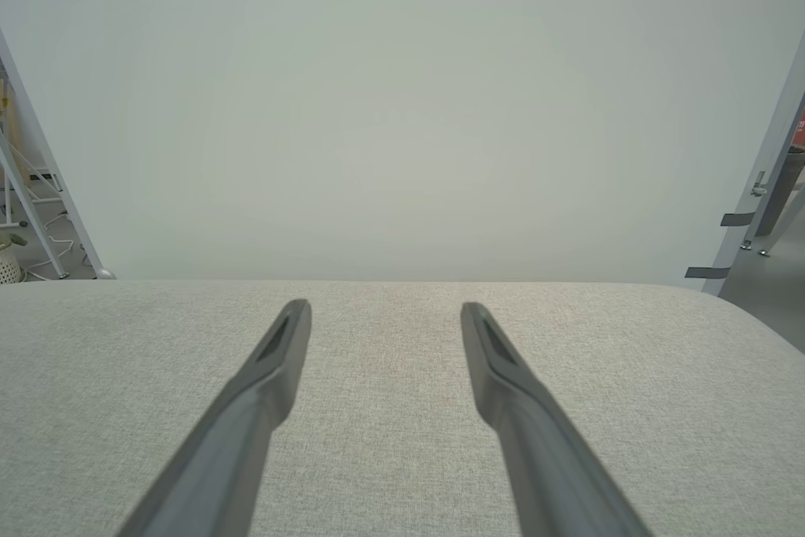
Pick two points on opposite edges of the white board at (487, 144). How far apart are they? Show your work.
True size ~ 114.4 cm
Opposite edges: (49, 144), (759, 144)
Apparent size = 759 - 49 = 710 px
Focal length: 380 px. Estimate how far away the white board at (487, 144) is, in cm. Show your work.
Distance = focal length * true size / apparent size = 380 * 114.4 / 710 = 61.2 cm
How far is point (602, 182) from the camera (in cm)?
55.0
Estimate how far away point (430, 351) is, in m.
0.339
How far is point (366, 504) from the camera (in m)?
0.223
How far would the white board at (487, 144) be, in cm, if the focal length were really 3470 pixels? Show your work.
Distance = focal length * true size / apparent size = 3470 * 114.4 / 710 = 559.1 cm
